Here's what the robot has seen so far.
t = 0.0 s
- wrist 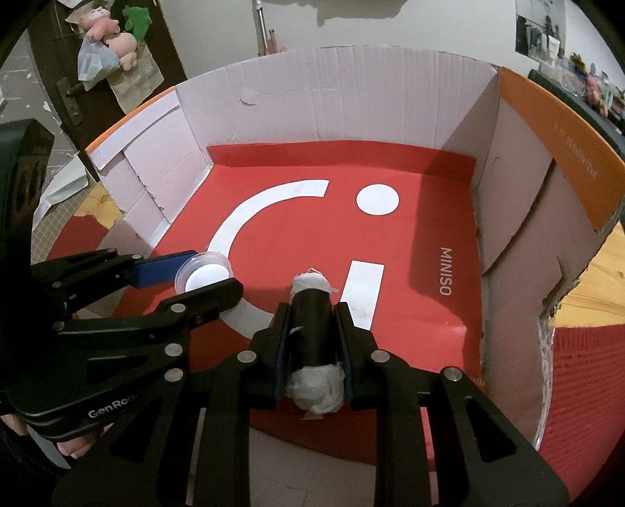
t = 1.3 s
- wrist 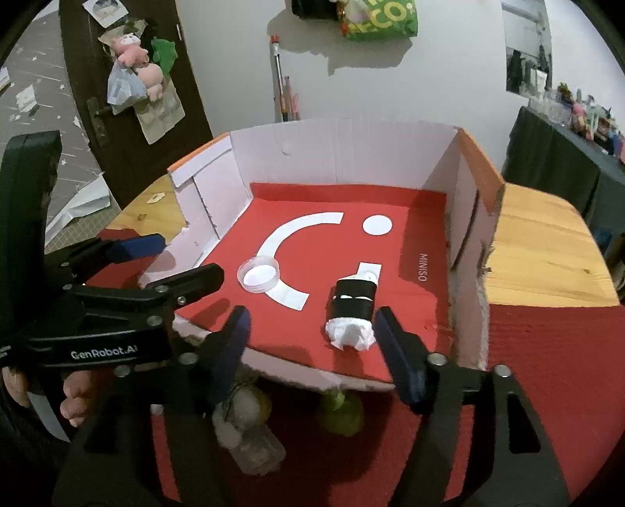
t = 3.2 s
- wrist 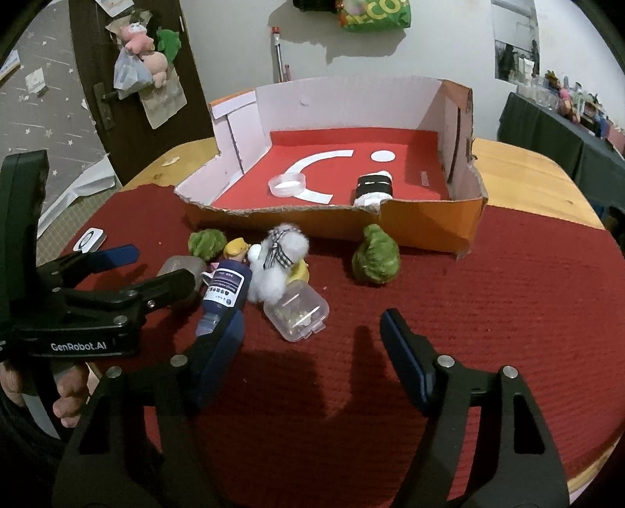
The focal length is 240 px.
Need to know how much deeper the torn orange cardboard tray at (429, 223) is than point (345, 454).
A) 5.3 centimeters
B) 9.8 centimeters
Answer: A
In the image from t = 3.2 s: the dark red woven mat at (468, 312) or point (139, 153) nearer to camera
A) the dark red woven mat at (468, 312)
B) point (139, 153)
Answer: A
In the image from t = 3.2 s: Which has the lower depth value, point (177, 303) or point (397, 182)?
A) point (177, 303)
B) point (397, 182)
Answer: A
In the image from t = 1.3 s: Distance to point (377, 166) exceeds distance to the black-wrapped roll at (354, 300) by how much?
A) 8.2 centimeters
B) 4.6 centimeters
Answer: A
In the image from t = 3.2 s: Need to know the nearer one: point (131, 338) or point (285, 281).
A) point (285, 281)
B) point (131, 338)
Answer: B
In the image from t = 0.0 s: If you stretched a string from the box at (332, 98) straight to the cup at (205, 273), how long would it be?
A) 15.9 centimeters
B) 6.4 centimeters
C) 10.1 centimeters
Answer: A
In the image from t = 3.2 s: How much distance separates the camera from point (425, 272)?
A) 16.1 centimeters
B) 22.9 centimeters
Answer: A
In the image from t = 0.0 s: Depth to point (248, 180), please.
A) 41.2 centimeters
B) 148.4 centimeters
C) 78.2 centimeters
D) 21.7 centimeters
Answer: D
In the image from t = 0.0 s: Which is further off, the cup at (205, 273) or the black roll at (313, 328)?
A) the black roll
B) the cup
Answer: B
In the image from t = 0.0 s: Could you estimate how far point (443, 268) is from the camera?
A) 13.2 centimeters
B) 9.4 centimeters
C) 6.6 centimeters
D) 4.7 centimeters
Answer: A
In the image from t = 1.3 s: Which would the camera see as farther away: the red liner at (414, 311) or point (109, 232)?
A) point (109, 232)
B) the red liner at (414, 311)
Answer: A
